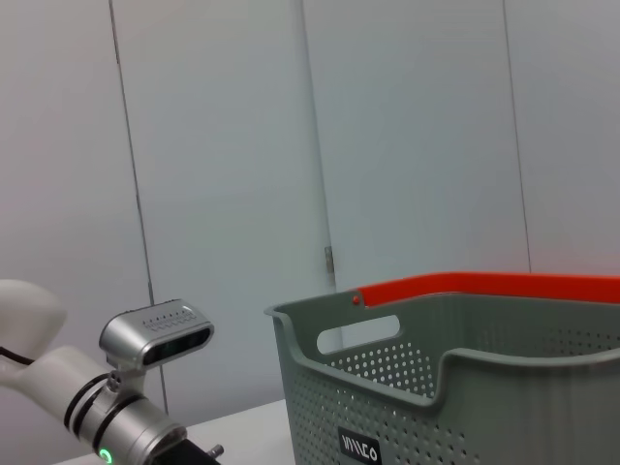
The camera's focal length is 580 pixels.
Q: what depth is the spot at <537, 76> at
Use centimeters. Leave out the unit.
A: 61.1
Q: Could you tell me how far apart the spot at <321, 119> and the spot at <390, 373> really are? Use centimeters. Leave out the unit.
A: 45.2
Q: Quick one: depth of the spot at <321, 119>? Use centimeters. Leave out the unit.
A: 95.0
